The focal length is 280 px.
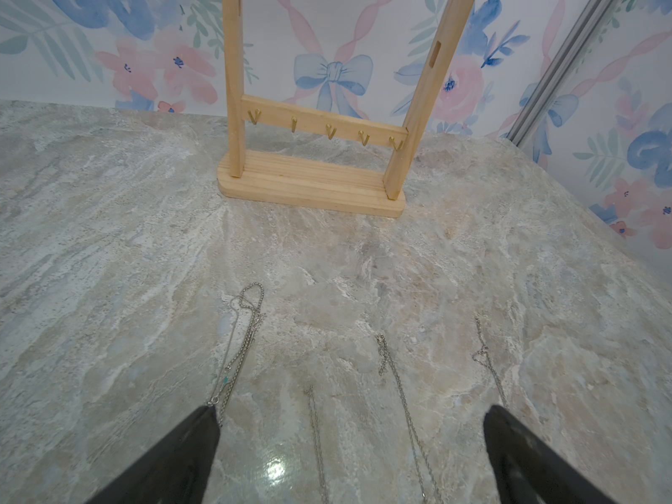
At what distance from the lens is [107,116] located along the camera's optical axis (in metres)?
0.409

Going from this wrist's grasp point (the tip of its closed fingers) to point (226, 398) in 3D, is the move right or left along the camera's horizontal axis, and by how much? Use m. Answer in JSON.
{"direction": "left", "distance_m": 0.086}

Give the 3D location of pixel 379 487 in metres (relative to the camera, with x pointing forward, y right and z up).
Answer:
(0.191, 0.031, -0.153)

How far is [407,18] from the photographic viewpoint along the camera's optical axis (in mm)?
471

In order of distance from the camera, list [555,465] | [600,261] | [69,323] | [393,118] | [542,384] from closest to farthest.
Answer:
1. [555,465]
2. [69,323]
3. [542,384]
4. [600,261]
5. [393,118]

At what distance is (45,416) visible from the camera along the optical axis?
18.8 centimetres

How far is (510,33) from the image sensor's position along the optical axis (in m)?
0.533

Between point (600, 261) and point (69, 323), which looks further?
point (600, 261)

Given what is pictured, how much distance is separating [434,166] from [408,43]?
0.678 ft

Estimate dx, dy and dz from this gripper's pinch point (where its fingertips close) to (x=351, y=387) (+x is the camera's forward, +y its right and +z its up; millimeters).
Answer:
(138, 8, -53)

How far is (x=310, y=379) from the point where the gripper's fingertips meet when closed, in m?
0.146

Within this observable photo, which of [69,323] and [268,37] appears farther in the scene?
[268,37]

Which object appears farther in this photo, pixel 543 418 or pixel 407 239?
pixel 407 239

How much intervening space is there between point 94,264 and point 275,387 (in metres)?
0.193

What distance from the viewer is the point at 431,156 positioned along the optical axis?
1.749ft

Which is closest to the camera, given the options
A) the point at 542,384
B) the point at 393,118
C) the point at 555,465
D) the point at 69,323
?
the point at 555,465

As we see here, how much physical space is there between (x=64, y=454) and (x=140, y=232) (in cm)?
18.0

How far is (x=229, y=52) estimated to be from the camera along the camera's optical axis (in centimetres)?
28.4

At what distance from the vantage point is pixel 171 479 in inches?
2.88

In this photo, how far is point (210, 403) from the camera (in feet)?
0.680

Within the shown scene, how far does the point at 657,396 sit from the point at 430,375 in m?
0.264

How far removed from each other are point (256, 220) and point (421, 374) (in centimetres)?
23.4

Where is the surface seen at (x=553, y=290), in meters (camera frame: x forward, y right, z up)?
(0.355, 0.288, -0.047)

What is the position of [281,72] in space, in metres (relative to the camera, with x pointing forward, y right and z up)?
(0.477, -0.089, 0.278)

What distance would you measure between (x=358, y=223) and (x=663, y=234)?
0.563m

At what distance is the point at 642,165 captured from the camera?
19.28 inches

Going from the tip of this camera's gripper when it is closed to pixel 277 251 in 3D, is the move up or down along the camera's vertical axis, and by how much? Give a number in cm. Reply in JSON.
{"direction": "up", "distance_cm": 5.2}
